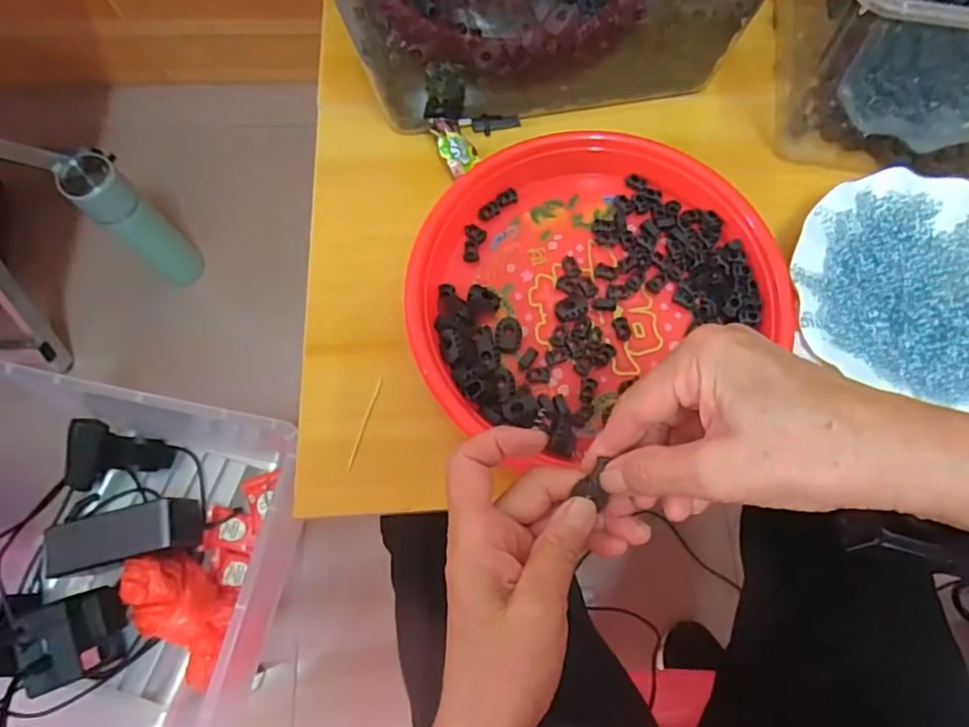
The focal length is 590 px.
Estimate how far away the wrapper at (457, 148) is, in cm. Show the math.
Endpoints: (432, 119), (464, 174)
Physical size: about 4.5 cm
Apparent size = sqrt((464 - 432)^2 + (174 - 119)^2) = 64 px
Distance = focal length * physical size / apparent size = 590 * 4.5 / 64 = 41.5 cm
